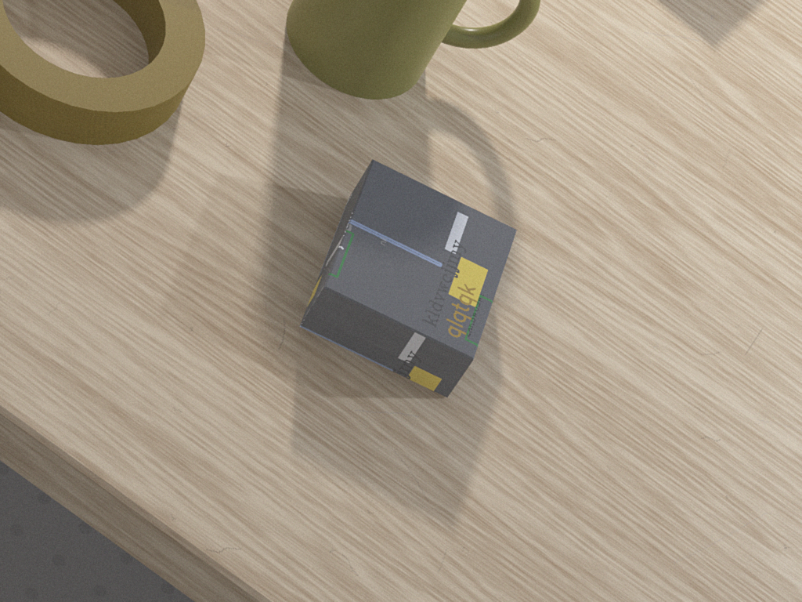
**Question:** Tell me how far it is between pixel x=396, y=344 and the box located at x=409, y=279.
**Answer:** around 0.1 feet

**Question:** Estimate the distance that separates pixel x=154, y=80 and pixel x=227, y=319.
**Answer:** around 0.4 feet

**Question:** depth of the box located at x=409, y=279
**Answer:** around 5.2 feet

